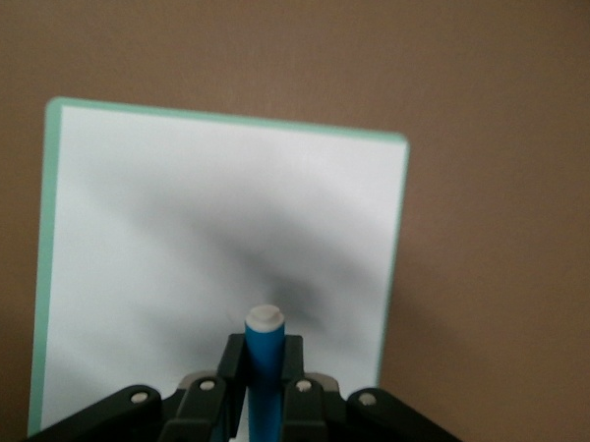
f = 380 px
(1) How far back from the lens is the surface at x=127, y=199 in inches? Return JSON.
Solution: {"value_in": 9}
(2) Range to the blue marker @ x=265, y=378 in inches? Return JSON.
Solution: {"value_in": 6}
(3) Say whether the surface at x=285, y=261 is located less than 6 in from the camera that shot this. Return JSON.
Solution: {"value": false}
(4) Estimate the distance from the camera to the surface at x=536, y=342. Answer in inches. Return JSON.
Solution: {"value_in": 10}
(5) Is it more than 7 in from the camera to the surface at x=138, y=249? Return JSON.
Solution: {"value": true}
